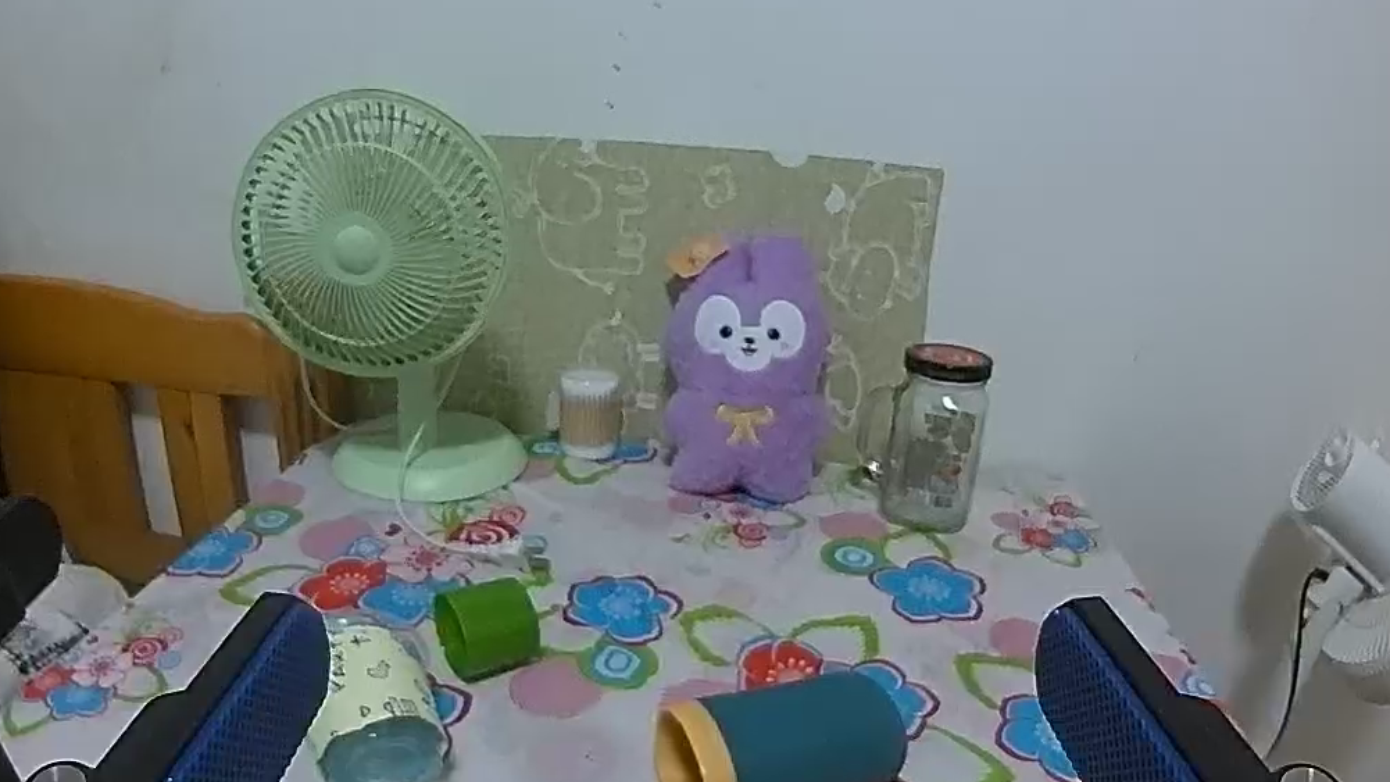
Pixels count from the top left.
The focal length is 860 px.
Q1. To get the small container at (x=922, y=464) over to the green desk fan at (x=367, y=214), would it have to go right or left in the image?
A1. Left

Q2. is the white floor fan at (x=1385, y=602) left or right of the green desk fan at (x=367, y=214) in this picture?
A2. Right

Q3. Do you think the purple plush is narrow enough for the gripper fingers if they open to 200mm?
A3. Yep

Q4. Can you tell me if the green desk fan at (x=367, y=214) is right or left of the purple plush in this shot?
A4. Left

